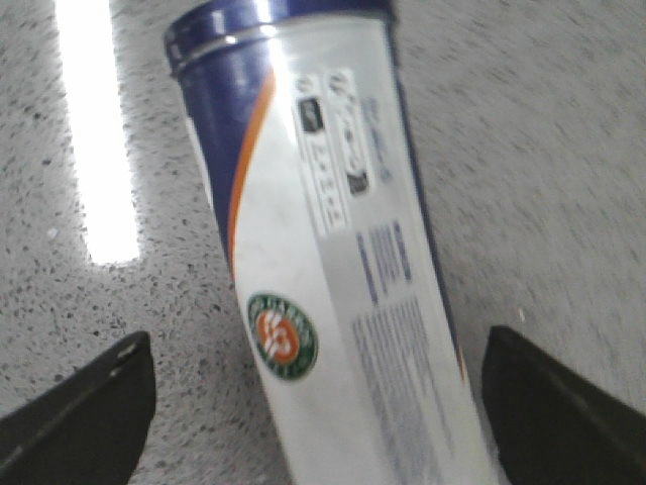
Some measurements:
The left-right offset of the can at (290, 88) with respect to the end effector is 1.1cm left.
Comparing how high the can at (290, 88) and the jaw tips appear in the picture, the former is higher.
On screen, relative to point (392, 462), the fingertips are higher.
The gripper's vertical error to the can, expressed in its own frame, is 6.0cm up.
